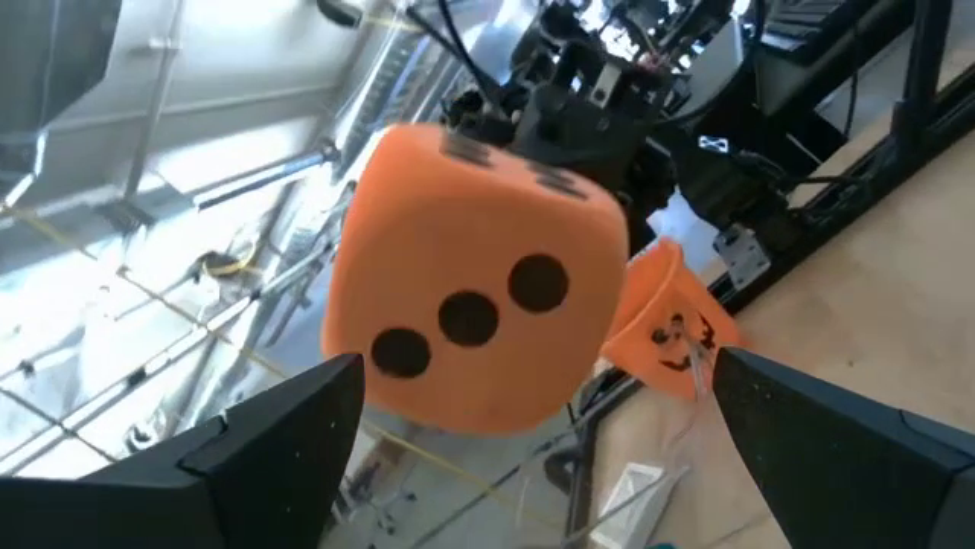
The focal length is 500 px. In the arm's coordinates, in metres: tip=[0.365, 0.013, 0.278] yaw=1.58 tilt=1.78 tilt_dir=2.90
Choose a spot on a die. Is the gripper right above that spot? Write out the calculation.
Die: at (474, 282)
Going straight down, the gripper lands: below the image
Gap right in the image ≈ 0.003 m
Gap up in the image ≈ 0.024 m
Image right, in the arm's axes = (cos(yaw), sin(yaw)) = (cos(1.58), sin(1.58)) = (-0.009, 1.000)
Image up, in the arm's axes = (-sin(yaw), cos(yaw)) = (-1.000, -0.009)
Move = gap right × image right + gap up × image up = 0.003 × (-0.009, 1.000) + 0.024 × (-1.000, -0.009) = (-0.024, 0.003) m
Goal = tip + move = (0.365, 0.013) + (-0.024, 0.003) = (0.341, 0.016) m
Length of the move = √((-0.024)² + 0.003²) = 0.024 m
Lined up (within 0.02 m)? 0.024 ≥ 0.02, so no
